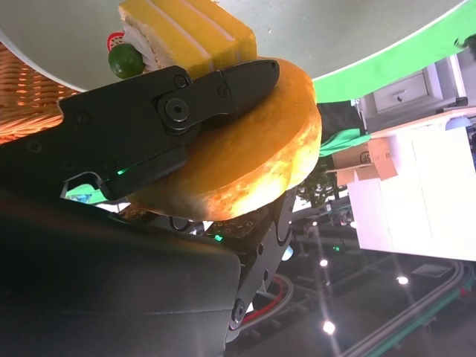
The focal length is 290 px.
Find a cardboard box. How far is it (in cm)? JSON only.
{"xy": [369, 159], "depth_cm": 236.2}
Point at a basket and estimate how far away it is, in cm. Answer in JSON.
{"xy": [30, 94], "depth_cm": 21.1}
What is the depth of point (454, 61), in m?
1.792
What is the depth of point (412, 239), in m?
2.553
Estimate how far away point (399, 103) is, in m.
2.074
